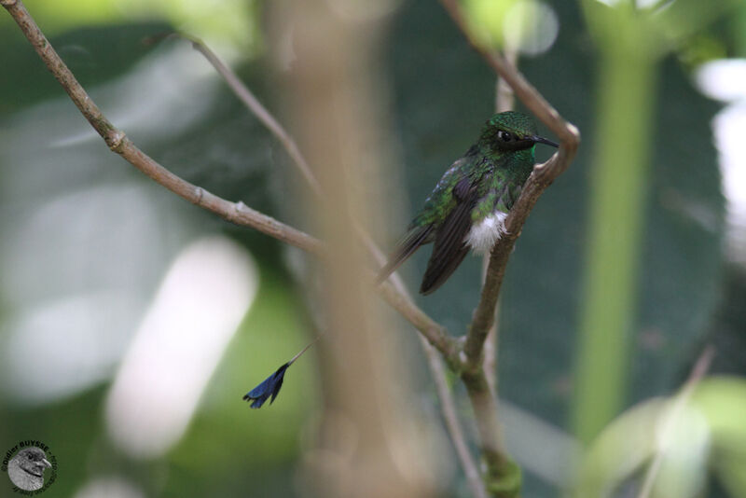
Which one is closer to the lens, the thin twig near (490, 339) or the perched hummingbird near (471, 199), in this image? Closer: the thin twig
I'd like to know the width of the perched hummingbird near (471, 199). Around 2.9 centimeters across.
Find the distance between the perched hummingbird near (471, 199) and the thin twig near (490, 339). 8.7 centimeters
